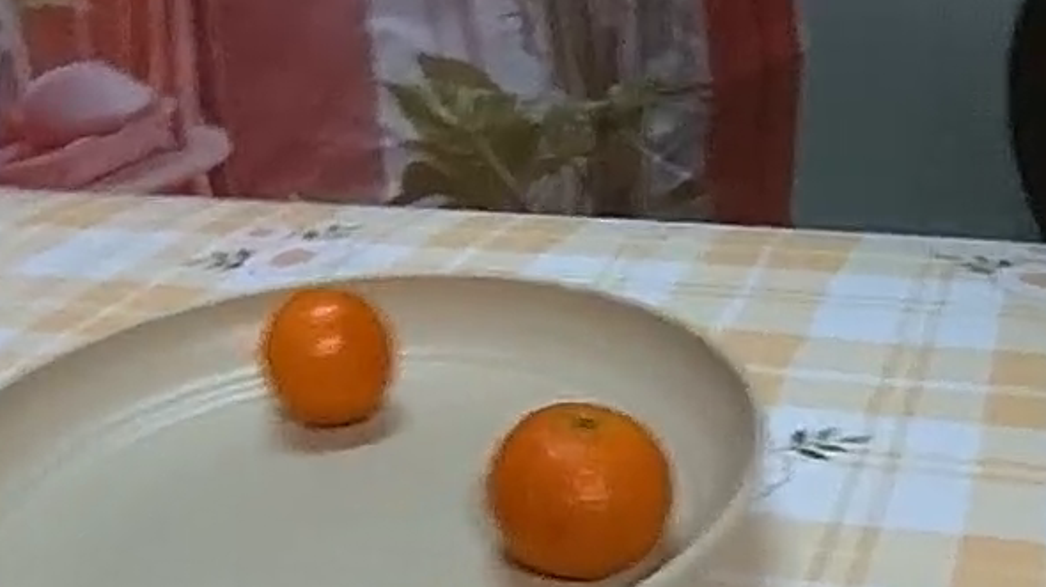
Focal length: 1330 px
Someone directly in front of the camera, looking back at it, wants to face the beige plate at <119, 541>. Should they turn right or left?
Right
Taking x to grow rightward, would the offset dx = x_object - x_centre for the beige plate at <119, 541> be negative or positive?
Negative
